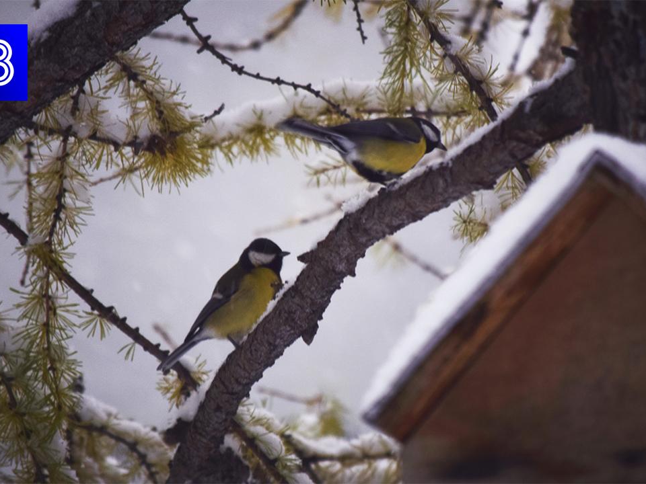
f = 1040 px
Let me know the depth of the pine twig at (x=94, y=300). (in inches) Close to 31.0 inches.
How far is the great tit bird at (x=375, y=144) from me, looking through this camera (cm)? 88.9 centimeters, roughly.
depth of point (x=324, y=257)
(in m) That's 0.717 meters.
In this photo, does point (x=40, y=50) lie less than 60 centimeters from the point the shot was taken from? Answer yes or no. No.
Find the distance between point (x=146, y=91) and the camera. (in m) 0.816 meters.
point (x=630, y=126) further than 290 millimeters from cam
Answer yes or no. Yes.
